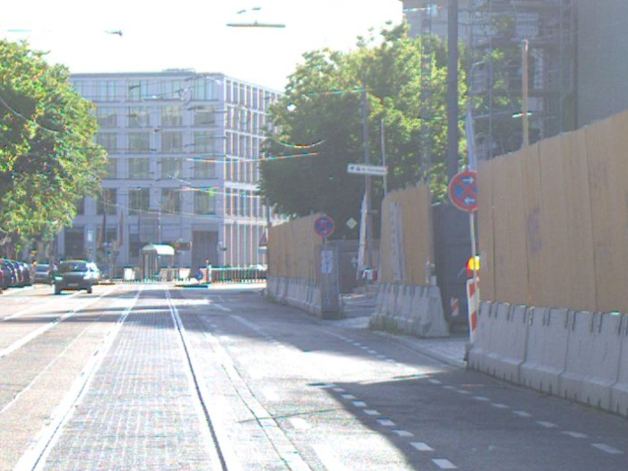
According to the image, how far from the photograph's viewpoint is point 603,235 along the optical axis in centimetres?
3506

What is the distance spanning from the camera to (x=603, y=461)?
77.2 ft

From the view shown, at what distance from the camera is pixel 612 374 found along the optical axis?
33.5 metres

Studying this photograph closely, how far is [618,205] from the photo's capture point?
3379cm

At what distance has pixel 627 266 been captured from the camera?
33.3m

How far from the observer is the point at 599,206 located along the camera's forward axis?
35242 mm

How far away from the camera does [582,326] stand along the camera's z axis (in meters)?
36.8
